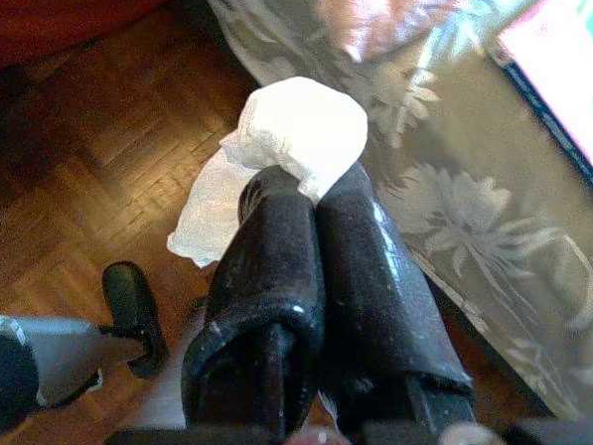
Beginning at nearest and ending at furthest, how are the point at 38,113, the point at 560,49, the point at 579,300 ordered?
the point at 560,49
the point at 579,300
the point at 38,113

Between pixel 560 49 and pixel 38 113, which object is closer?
pixel 560 49

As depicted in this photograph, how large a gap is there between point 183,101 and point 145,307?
0.353 meters

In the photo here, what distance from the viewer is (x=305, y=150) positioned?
0.227 feet

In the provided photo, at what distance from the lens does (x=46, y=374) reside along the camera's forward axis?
35.4cm

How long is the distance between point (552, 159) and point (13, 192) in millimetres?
756

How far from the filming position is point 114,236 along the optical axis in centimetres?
67.4

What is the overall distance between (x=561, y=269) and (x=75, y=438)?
75.2 cm

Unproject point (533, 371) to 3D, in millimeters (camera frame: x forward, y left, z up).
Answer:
(452, -269, -169)

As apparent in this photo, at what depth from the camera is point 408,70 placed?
30.3 cm

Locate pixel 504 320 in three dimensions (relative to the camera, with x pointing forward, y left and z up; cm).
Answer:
(42.9, -22.3, -10.6)

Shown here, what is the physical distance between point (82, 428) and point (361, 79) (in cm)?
70.8

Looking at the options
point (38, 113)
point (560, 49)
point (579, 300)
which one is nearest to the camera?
point (560, 49)

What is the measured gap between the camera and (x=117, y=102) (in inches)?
26.49

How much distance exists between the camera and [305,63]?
1.188ft

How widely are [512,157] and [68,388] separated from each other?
18.04 inches

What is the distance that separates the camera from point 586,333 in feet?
1.146

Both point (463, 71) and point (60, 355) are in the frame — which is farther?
point (60, 355)

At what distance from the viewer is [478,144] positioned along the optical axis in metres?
0.310

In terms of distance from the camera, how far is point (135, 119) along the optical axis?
677mm

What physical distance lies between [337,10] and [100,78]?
21.16 inches

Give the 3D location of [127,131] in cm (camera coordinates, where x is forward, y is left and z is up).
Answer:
(67.6, 28.8, 15.4)

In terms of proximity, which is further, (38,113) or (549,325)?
(38,113)
